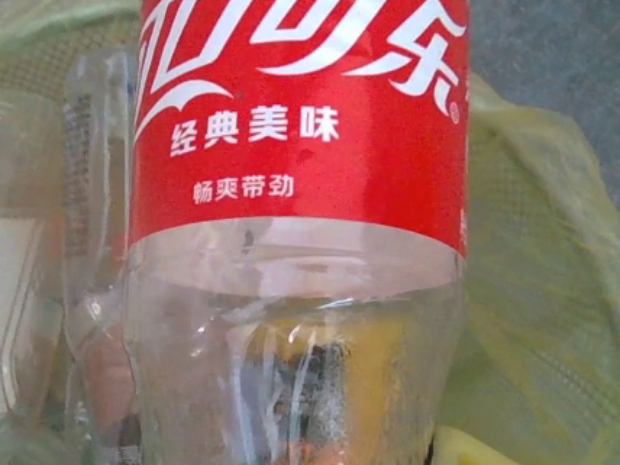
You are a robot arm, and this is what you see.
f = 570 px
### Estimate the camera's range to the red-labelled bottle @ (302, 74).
Roughly 77 mm.

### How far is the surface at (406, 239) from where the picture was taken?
Roughly 77 mm.

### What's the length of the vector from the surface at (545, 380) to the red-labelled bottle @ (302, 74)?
Roughly 140 mm.

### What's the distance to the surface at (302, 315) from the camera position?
Roughly 71 mm.

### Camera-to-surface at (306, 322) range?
Roughly 71 mm.

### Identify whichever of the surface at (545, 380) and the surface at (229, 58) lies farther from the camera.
The surface at (545, 380).

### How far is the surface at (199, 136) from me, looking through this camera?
Roughly 78 mm.

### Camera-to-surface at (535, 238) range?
Roughly 174 mm.

